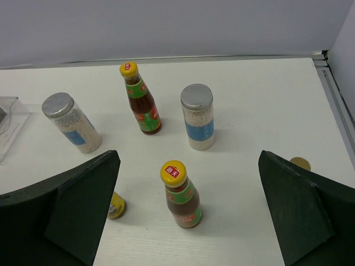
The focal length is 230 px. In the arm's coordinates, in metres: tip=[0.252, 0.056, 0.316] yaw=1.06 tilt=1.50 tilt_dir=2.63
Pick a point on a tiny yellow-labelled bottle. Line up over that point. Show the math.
Tiny yellow-labelled bottle: pixel (116, 205)
Going straight down, the gripper lands at: (208, 244)
Gap right in the image ≈ -0.160 m
Gap up in the image ≈ 0.058 m
Image right, in the arm's axes = (cos(yaw), sin(yaw)) = (cos(1.06), sin(1.06)) = (0.489, 0.872)
Image up, in the arm's axes = (-sin(yaw), cos(yaw)) = (-0.872, 0.489)
Move = gap right * image right + gap up * image up = -0.160 * (0.489, 0.872) + 0.058 * (-0.872, 0.489) = (-0.129, -0.111) m
New position = tip + move = (0.252, 0.056) + (-0.129, -0.111) = (0.123, -0.055) m
Distance to move = sqrt((-0.129)^2 + (-0.111)^2) = 0.170 m
Lined up to begin with (within 0.02 m)? 0.170 >= 0.02, so no
